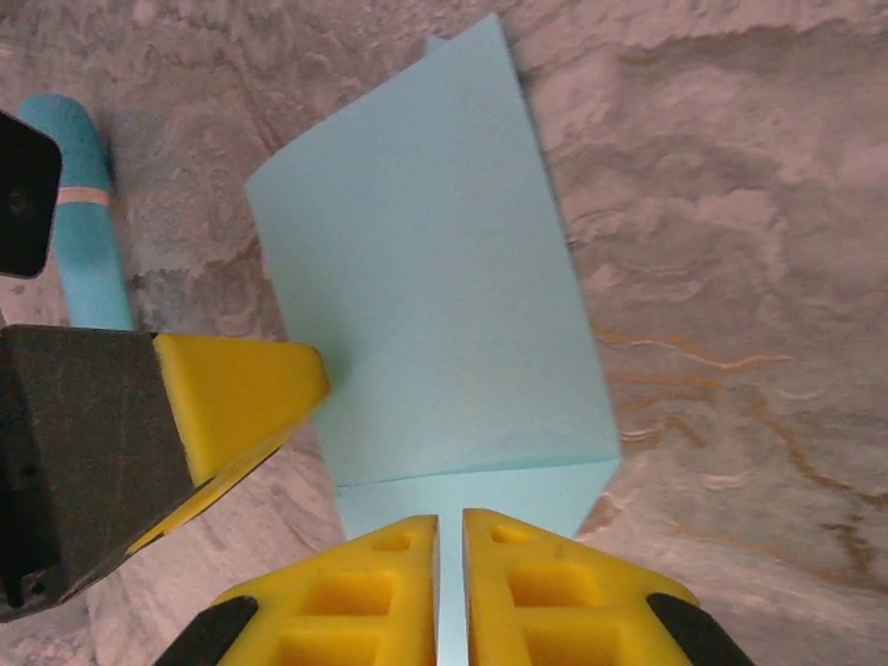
### Is moving up or moving down in the wrist cam view what aims the gripper at the sheet located at x=430, y=278?
Up, in the camera frame.

